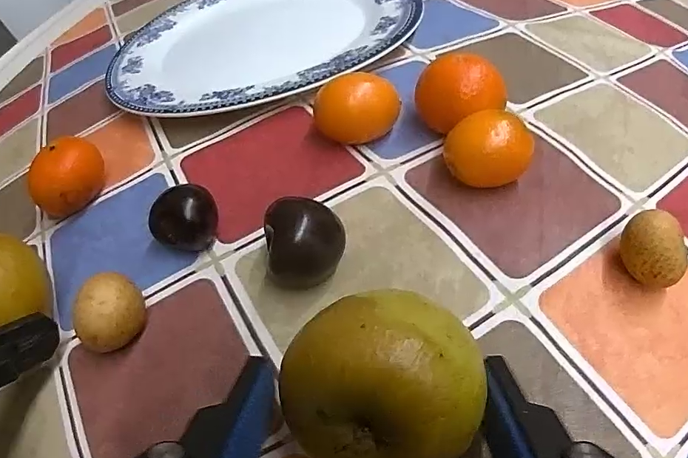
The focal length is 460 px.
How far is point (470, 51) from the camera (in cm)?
24.7
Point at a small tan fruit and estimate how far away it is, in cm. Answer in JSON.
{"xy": [653, 250], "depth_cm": 13.0}
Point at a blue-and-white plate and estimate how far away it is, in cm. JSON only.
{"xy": [271, 36], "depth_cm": 27.2}
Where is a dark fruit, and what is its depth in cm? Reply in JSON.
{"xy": [303, 233], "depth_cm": 14.0}
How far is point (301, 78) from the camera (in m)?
0.22
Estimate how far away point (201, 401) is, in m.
0.13
